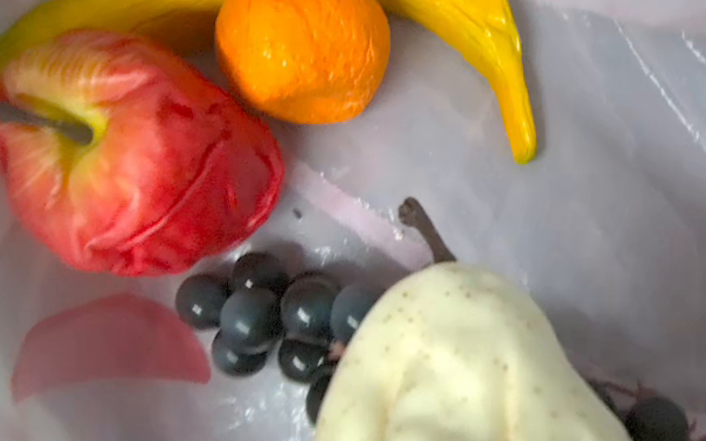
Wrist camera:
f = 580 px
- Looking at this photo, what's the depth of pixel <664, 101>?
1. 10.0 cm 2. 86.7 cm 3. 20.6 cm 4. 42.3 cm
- 3. 20.6 cm
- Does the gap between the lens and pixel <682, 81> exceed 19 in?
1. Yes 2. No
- 2. No
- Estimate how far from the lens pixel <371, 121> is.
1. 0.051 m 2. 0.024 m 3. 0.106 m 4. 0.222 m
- 4. 0.222 m
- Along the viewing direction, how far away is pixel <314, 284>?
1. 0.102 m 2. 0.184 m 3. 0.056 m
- 2. 0.184 m
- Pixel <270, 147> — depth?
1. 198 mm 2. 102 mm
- 1. 198 mm
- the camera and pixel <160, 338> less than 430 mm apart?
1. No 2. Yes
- 2. Yes
